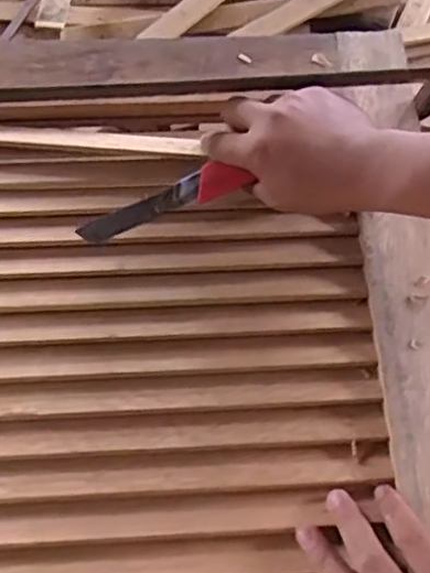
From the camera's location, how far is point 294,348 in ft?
1.566

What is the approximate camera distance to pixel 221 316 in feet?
1.602

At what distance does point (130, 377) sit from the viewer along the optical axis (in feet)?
1.566

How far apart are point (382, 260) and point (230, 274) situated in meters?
0.114

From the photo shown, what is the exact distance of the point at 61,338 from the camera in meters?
0.487

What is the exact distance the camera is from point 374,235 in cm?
49.1

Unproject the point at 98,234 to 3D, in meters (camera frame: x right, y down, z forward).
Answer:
(-0.086, -0.041, 0.496)

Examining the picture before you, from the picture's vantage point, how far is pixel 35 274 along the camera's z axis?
1.654ft

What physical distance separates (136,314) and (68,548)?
0.153m

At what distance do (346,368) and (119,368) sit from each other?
16.1cm

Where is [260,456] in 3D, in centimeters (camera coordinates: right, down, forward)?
(3.2, 11.2, 45.5)

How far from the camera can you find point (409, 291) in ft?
1.554

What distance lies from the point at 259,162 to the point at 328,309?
122 mm

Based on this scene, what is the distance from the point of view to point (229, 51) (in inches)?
21.76

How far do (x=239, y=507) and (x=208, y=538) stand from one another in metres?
0.026

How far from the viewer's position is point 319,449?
17.95 inches

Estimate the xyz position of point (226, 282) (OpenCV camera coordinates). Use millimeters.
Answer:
(9, -4, 496)

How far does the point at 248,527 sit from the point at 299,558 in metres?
0.036
